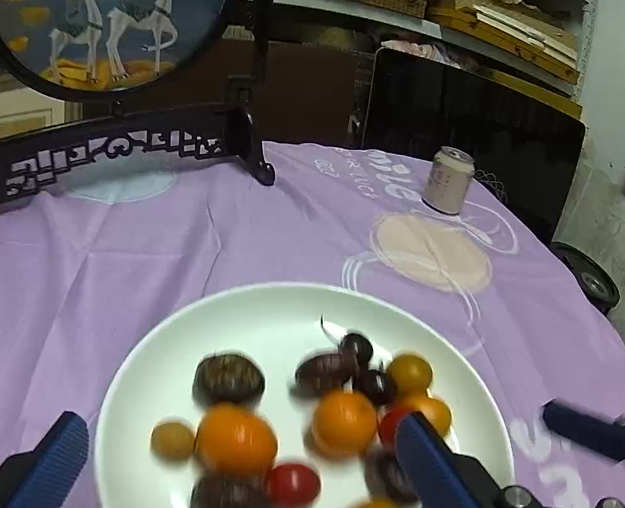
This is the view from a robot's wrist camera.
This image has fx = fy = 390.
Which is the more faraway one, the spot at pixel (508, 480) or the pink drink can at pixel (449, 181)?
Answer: pink drink can at pixel (449, 181)
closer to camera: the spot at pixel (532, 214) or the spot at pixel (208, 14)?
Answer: spot at pixel (208, 14)
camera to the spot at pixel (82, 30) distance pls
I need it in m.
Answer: 0.324
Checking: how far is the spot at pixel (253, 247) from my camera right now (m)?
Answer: 0.391
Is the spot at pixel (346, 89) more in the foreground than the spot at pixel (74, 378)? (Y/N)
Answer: N
